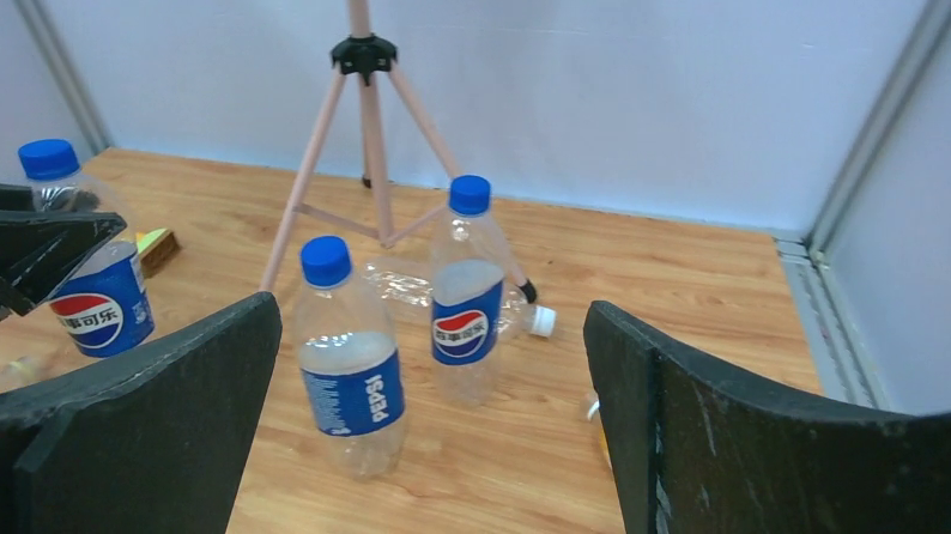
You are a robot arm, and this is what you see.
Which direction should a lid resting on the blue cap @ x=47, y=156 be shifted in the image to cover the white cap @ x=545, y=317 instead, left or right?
right
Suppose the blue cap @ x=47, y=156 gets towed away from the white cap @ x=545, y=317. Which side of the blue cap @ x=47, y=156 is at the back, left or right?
right
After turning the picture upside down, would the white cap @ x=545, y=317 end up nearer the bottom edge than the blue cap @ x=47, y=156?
no
